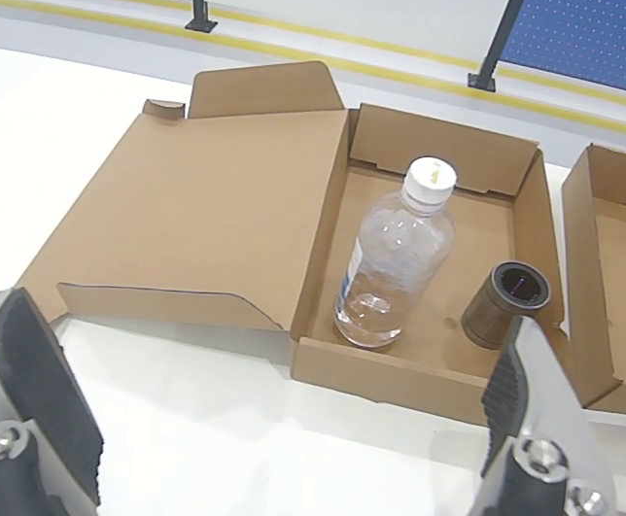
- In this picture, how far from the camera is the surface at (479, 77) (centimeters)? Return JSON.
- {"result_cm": 231.3}
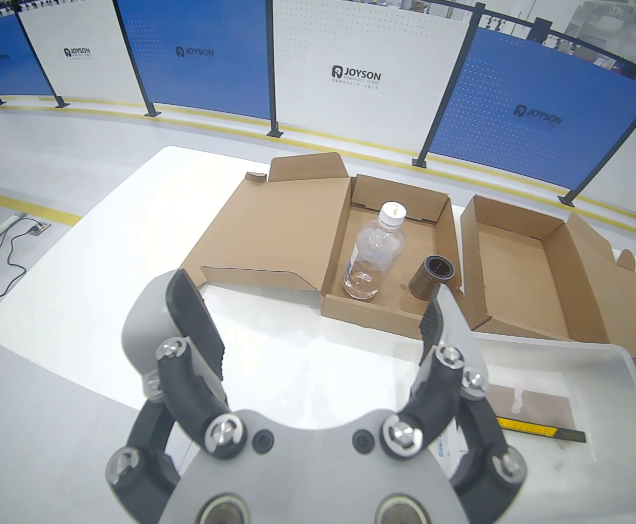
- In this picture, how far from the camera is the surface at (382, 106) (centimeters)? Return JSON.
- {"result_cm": 204.5}
